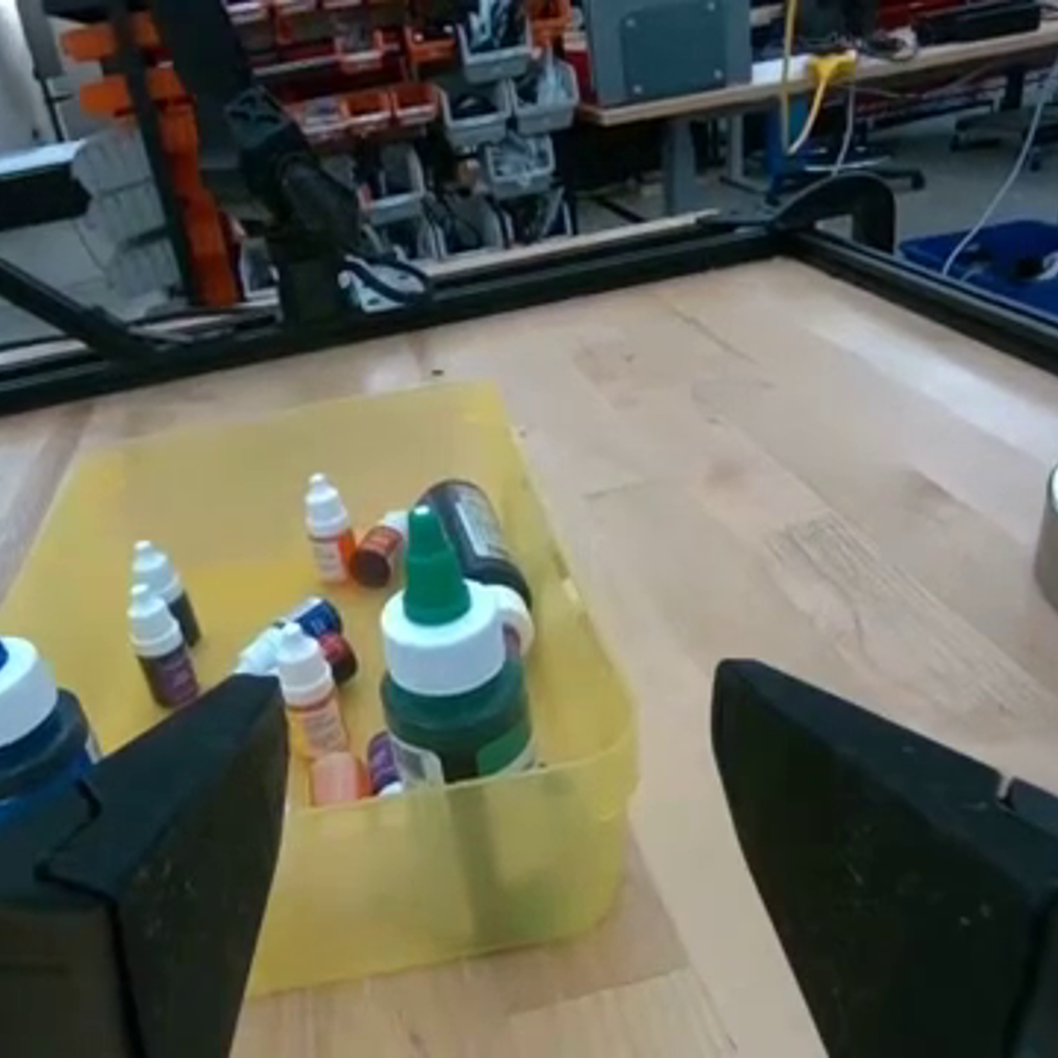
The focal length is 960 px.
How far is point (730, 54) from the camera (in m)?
1.957
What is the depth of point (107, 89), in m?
2.134
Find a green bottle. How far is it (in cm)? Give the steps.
Pixel: (456, 718)
Endpoints: (386, 653), (500, 634)
Span in pixels = √((500 - 386)² + (653 - 634)²) = 116 px
Actual span ≈ 2.3 cm
Depth = focal length · actual span / span in pixels = 960 · 2.3 / 116 = 19.0 cm
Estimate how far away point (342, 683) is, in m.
0.345
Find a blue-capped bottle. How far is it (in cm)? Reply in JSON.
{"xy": [13, 724], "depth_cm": 20.8}
